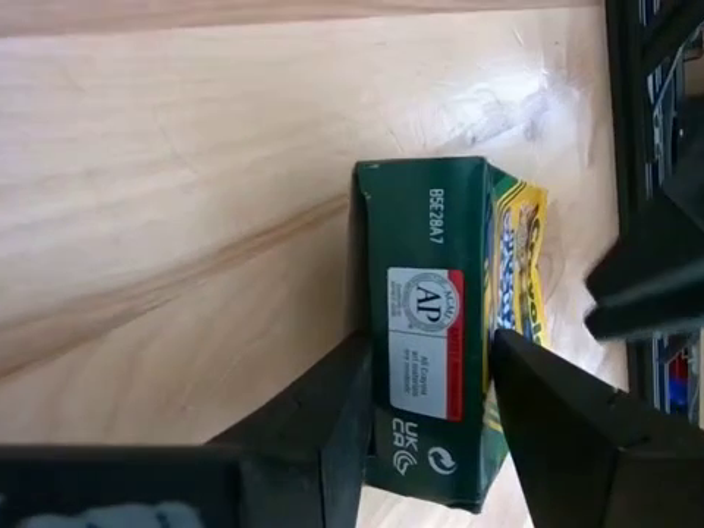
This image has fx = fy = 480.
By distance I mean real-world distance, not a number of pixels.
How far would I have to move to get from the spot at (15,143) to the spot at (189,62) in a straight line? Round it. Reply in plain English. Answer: Looks like 3 cm.
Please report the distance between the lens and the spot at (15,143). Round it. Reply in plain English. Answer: Depth: 7 cm.
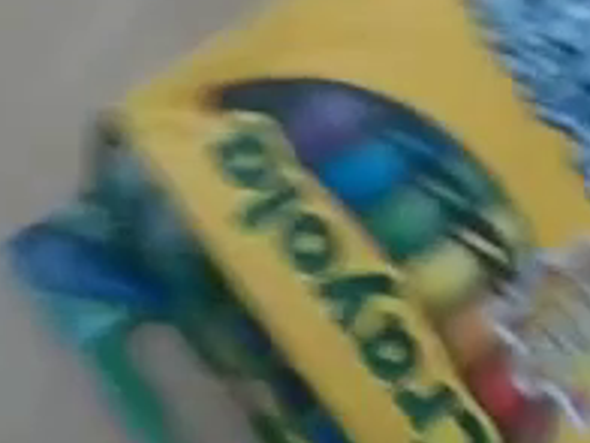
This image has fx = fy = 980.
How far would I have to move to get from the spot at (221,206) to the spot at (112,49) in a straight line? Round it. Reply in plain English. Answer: Looks like 4 cm.
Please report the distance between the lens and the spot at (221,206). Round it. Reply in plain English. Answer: Depth: 13 cm.
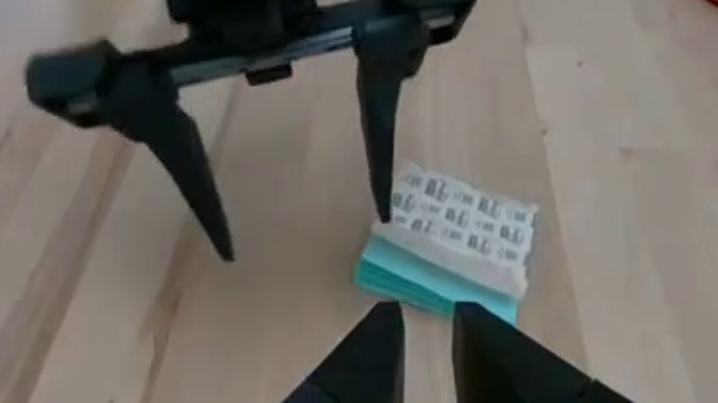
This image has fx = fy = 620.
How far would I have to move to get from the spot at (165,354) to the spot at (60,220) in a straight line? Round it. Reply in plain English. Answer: Looks like 10 cm.
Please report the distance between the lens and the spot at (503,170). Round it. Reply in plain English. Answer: Depth: 35 cm.
